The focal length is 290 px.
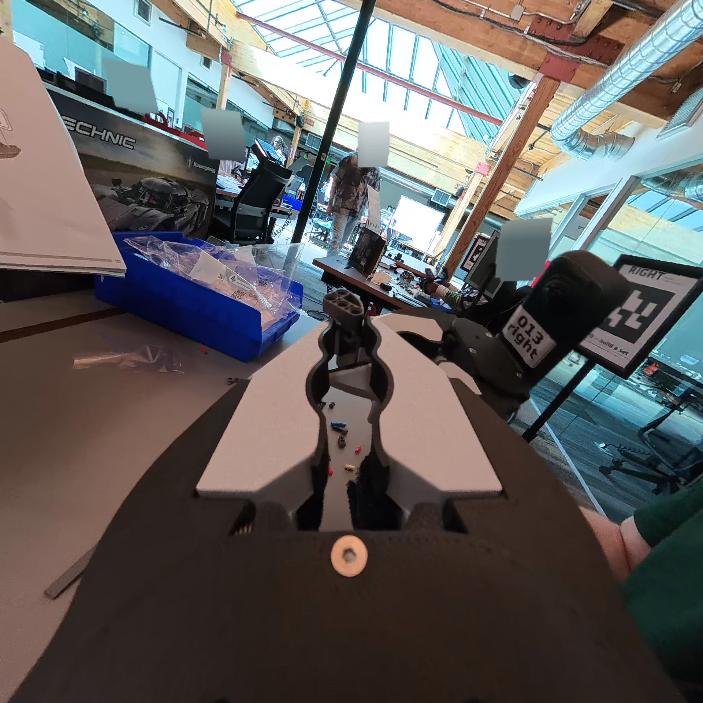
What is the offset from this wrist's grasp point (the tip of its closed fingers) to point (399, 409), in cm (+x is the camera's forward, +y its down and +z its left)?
(-6.8, 3.2, -1.3)

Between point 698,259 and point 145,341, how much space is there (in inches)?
169.24

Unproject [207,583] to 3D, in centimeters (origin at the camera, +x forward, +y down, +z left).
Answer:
(4.6, 3.6, 2.2)

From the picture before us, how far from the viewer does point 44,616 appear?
18.0 centimetres

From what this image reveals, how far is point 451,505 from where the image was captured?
0.061m

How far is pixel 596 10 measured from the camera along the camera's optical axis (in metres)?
2.539

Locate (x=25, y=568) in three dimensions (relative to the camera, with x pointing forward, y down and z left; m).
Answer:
(0.195, 0.143, 0.215)

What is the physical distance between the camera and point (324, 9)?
4555mm

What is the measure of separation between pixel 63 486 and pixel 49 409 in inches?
3.78

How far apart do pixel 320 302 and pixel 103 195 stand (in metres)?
2.804

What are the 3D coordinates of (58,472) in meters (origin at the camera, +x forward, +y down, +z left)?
(0.249, 0.102, 0.247)

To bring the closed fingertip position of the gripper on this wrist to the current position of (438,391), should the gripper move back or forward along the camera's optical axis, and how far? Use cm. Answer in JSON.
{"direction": "back", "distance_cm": 6.2}

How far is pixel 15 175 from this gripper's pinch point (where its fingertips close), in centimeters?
27.9

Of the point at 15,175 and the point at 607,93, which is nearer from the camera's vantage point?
the point at 15,175

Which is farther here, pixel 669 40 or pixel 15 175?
pixel 669 40

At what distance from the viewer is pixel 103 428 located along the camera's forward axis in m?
0.296

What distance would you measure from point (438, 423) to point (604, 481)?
3.005 meters

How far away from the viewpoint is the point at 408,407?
83 millimetres

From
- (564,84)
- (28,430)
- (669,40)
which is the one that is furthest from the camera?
(564,84)

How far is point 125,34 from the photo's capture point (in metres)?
4.769

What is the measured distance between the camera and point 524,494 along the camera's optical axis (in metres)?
0.062

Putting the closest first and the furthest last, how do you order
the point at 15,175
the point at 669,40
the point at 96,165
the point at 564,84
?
1. the point at 15,175
2. the point at 96,165
3. the point at 669,40
4. the point at 564,84

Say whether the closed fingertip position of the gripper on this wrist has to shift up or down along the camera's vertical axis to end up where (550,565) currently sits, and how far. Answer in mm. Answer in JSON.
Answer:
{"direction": "down", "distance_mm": 53}

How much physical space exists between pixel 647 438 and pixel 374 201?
10.566ft

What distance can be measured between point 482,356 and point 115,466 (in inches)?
13.06

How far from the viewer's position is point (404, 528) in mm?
56
